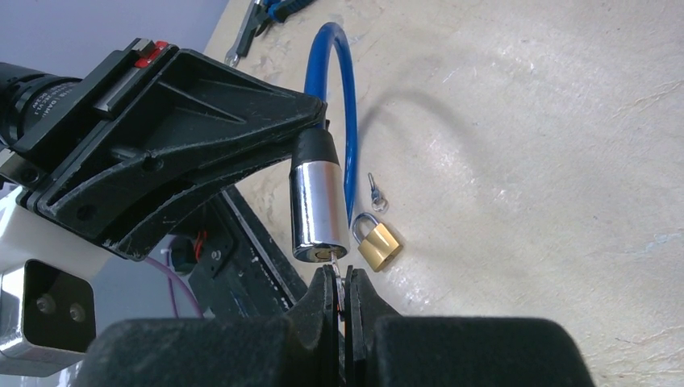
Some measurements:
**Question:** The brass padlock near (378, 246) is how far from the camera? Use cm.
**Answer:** It's about 33.0 cm away.

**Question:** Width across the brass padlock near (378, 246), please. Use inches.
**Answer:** I'd say 1.4 in.

